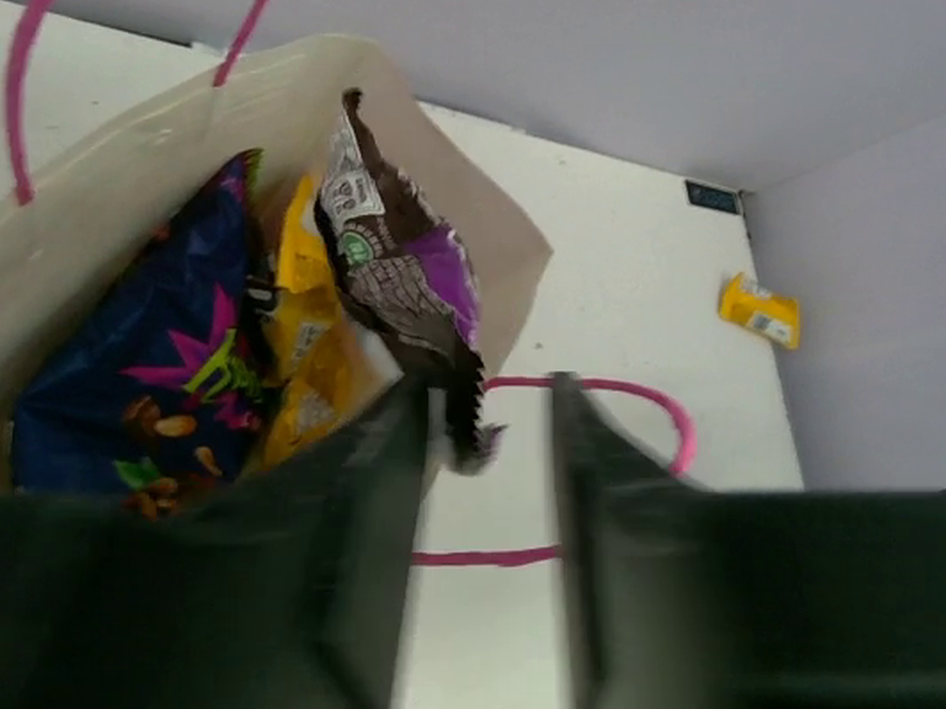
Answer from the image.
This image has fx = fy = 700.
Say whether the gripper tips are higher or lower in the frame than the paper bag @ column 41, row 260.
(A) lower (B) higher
A
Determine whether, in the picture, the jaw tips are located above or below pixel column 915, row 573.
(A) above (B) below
A
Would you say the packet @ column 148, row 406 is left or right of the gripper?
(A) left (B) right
A
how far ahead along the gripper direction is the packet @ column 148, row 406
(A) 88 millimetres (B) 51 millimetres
A
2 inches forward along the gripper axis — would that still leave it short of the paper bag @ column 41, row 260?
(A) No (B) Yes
B
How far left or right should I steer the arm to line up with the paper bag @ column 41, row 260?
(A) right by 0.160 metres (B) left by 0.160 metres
B
